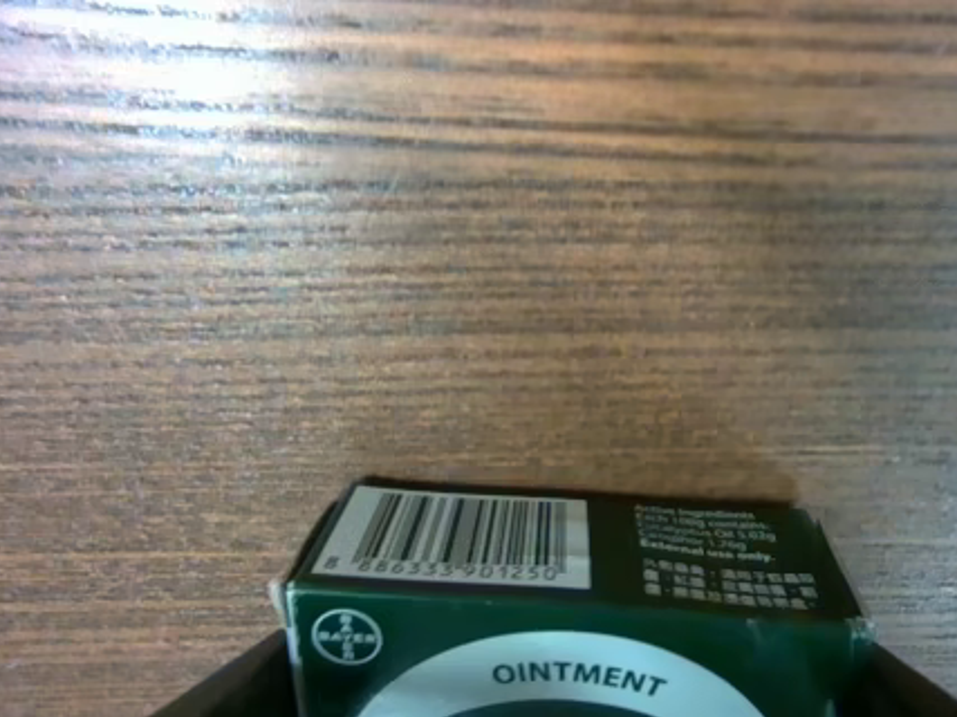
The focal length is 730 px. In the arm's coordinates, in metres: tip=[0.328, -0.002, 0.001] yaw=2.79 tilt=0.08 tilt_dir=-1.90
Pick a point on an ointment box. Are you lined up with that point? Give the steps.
Ointment box: pixel (570, 675)
Going straight down, the gripper lands at: (568, 662)
Gap right in the picture ≈ 0.001 m
Gap up in the picture ≈ 0.013 m
Picture right, in the arm's axes = (cos(yaw), sin(yaw)) = (cos(2.79), sin(2.79)) = (-0.939, 0.344)
Picture up, in the arm's axes = (-sin(yaw), cos(yaw)) = (-0.344, -0.939)
Move = gap right × picture right + gap up × picture up = 0.001 × (-0.939, 0.344) + 0.013 × (-0.344, -0.939) = (-0.005, -0.012) m
Goal = tip + move = (0.328, -0.002) + (-0.005, -0.012) = (0.323, -0.014) m
Distance to move = √((-0.005)² + (-0.012)²) = 0.013 m
Lined up (within 0.02 m)? 0.013 < 0.02, so yes
